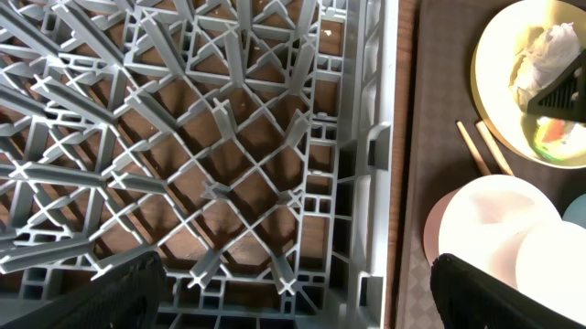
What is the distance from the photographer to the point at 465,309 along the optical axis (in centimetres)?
7.7

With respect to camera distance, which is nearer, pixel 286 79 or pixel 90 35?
pixel 90 35

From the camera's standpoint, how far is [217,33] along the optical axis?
281 mm

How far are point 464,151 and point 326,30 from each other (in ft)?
0.612

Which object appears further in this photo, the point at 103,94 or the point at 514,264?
the point at 103,94

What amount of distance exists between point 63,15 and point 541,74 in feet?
1.378

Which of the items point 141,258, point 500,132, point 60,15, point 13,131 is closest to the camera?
point 141,258

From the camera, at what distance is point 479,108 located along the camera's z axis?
30.3cm

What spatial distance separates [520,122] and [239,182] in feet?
0.971

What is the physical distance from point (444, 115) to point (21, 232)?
0.389 m

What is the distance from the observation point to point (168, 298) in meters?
0.248

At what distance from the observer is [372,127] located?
20.3 centimetres

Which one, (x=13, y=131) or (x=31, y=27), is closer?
(x=31, y=27)

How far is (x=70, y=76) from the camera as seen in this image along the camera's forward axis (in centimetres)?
24.9

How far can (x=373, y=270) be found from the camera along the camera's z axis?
17.9 centimetres

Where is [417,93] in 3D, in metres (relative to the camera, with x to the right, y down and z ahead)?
(0.124, -0.072, 0.301)

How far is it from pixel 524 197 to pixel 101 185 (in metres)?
0.359

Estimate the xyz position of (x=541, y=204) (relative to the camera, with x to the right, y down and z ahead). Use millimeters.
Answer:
(213, 34, 255)

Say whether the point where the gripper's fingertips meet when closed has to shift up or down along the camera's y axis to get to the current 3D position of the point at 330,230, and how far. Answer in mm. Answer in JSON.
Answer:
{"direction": "down", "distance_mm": 24}

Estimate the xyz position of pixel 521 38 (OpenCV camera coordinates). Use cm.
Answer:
(24.8, -13.9, 32.4)

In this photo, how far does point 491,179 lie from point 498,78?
0.438 feet

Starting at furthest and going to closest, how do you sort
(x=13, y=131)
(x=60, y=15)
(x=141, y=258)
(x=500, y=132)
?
(x=500, y=132)
(x=13, y=131)
(x=60, y=15)
(x=141, y=258)

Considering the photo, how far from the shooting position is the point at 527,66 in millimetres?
313

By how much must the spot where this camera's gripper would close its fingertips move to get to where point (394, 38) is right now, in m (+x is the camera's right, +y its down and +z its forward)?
(0.068, -0.120, 0.106)

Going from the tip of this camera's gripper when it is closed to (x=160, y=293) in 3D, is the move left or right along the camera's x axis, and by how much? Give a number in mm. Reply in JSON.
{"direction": "left", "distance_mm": 43}

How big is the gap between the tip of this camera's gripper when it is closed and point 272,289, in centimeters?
18.3

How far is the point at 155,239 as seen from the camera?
256 mm
